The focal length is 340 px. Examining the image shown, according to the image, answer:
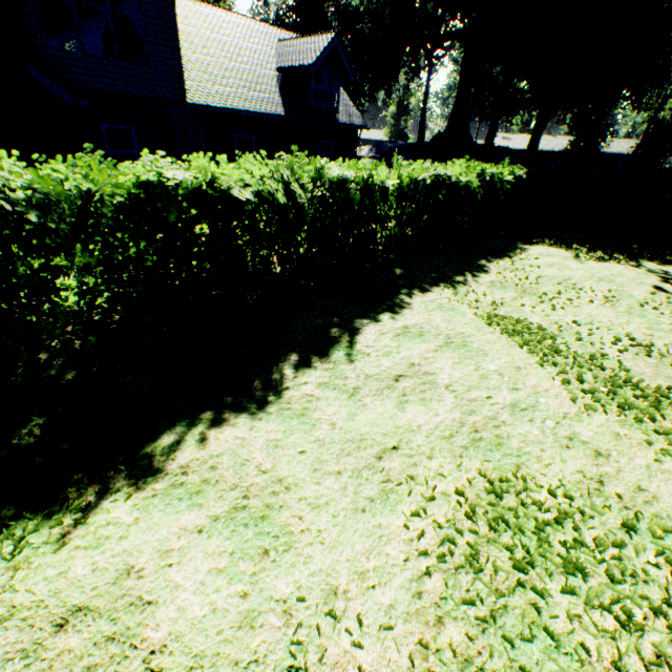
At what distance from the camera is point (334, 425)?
13.5 ft

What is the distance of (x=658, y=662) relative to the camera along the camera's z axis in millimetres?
2254

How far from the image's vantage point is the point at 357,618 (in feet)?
7.89

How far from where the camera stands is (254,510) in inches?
121

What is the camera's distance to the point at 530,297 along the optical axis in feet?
26.5

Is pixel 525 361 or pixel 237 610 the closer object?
pixel 237 610

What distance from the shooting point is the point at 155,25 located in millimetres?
11156

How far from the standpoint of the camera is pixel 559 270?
31.5ft

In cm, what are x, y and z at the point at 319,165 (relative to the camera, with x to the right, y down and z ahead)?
(-30, -312, 614)

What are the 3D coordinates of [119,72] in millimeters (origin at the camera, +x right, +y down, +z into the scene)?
(-7073, -8580, 10961)

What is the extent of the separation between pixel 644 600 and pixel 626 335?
17.8ft

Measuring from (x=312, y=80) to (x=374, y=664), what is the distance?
20.2m

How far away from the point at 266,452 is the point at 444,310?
453 cm

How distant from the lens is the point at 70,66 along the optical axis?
10117 millimetres

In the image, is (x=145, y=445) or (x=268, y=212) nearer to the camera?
(x=145, y=445)

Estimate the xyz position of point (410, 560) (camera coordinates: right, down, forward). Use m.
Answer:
(0.61, 1.86, 2.78)

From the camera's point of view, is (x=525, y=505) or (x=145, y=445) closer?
(x=525, y=505)

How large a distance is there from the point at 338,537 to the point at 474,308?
221 inches

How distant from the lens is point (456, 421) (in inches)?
167

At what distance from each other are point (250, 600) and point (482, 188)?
1297 cm

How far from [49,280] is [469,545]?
17.1 ft

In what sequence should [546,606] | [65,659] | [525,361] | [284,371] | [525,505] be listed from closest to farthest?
[65,659]
[546,606]
[525,505]
[284,371]
[525,361]

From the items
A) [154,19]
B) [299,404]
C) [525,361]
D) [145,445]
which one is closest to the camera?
[145,445]
